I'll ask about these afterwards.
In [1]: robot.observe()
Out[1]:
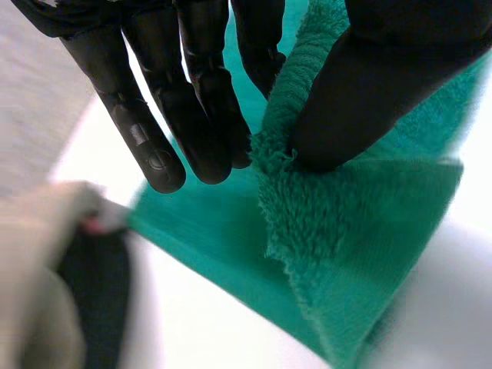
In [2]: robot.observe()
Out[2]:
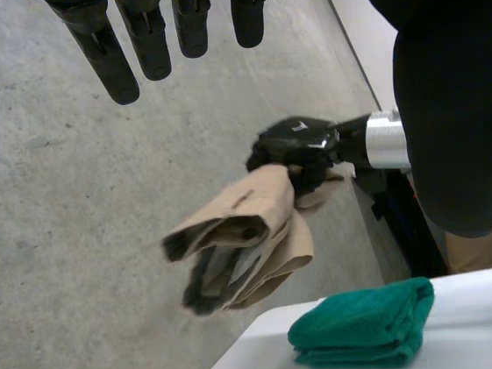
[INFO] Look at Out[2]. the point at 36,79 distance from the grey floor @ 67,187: 9.0 inches.
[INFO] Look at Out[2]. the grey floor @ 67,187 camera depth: 26.1 inches.
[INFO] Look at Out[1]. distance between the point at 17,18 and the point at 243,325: 25.8 inches.
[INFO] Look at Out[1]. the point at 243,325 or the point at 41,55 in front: The point at 243,325.
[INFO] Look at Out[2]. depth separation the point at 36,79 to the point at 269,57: 31.3 inches.
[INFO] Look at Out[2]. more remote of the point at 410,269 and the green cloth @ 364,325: The point at 410,269.
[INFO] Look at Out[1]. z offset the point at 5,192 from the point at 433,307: 14.6 inches.
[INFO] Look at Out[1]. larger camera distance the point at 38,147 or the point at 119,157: The point at 38,147.
